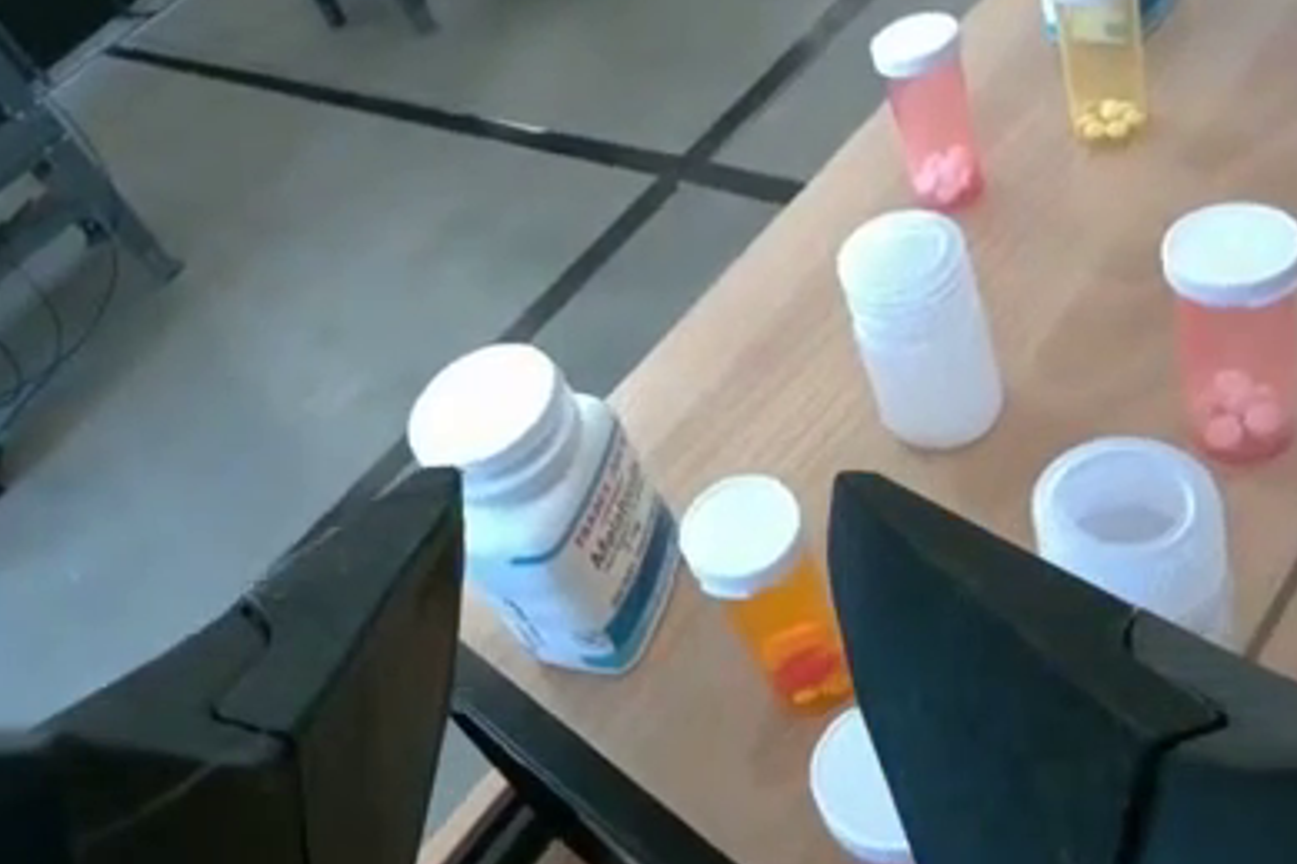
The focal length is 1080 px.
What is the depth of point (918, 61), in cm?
33.8
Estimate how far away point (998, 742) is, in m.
0.075
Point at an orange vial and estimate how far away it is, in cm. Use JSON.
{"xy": [741, 528], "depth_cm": 22.7}
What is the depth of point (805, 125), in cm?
226.1
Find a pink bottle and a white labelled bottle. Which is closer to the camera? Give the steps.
Pink bottle: pixel (1238, 241), depth ≈ 23.1 cm
White labelled bottle: pixel (571, 528), depth ≈ 25.6 cm
Depths: 23.1 < 25.6
Closer to the camera: pink bottle
